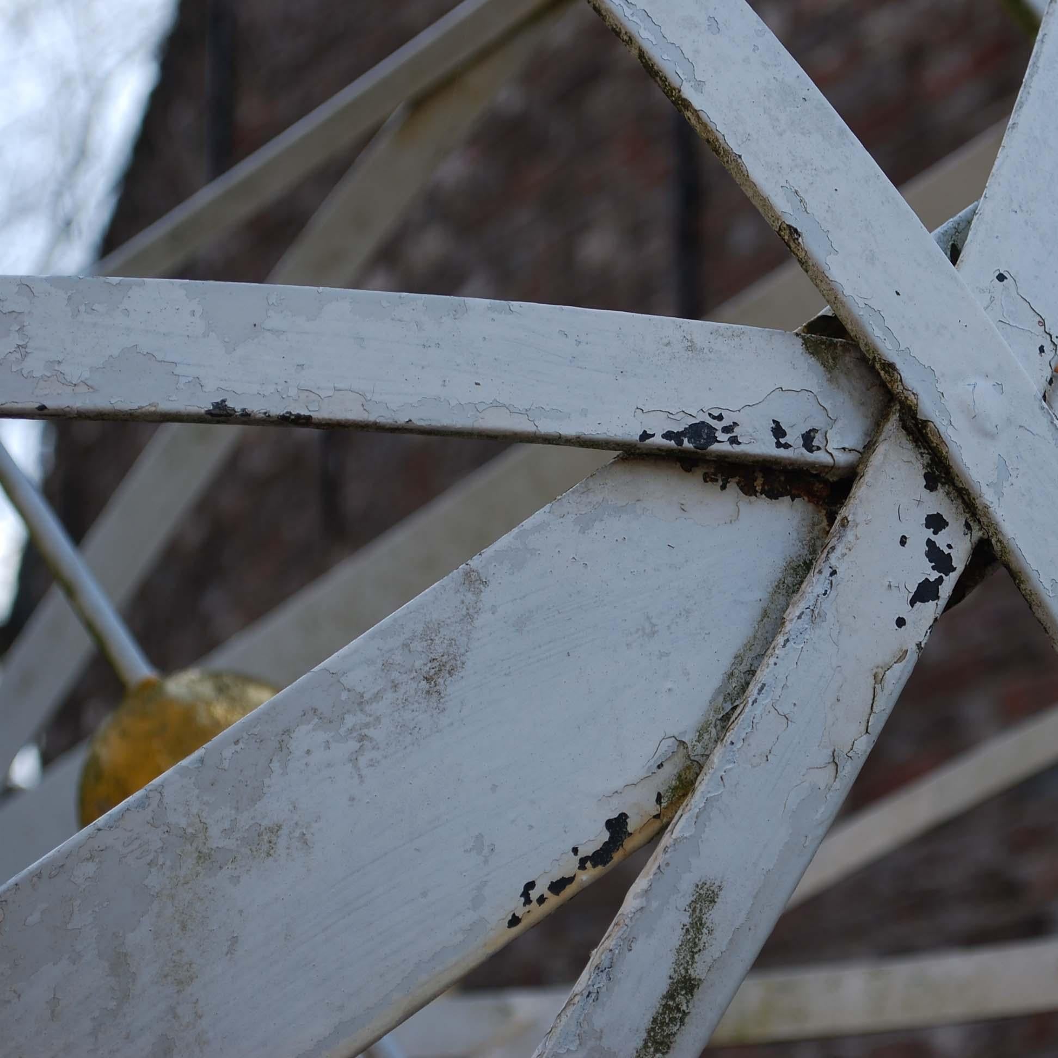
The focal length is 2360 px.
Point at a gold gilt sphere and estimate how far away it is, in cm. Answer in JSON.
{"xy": [159, 732], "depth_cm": 86.2}
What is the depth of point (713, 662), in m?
0.69
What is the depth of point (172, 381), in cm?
64.8
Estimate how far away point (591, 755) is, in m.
0.68
